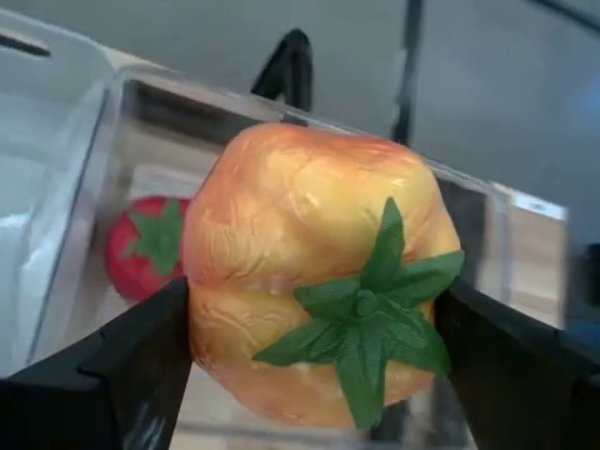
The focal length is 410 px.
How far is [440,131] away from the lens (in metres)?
1.427

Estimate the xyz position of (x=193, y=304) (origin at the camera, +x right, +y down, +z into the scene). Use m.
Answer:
(-0.025, 0.018, 0.092)

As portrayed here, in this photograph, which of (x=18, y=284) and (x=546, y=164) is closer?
(x=18, y=284)

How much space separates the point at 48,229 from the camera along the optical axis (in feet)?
0.787

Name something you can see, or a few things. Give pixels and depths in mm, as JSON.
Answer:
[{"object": "orange tomato", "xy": [321, 270], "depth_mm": 83}]

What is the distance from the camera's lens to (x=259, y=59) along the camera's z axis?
1.200 metres

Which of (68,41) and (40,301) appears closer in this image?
(68,41)

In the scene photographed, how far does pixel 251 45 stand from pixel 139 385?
49.69 inches

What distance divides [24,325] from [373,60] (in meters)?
1.352

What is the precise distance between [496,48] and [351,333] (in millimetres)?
1833

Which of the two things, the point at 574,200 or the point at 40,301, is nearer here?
the point at 40,301

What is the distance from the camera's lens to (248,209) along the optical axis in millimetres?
86

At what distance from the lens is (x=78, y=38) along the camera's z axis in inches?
7.52

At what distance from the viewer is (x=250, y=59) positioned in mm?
1188

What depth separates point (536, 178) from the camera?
61.25 inches

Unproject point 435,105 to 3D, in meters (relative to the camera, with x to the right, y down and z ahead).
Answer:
(0.467, -0.414, 1.436)

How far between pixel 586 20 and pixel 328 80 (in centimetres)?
137.2

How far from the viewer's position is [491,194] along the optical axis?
0.361 metres
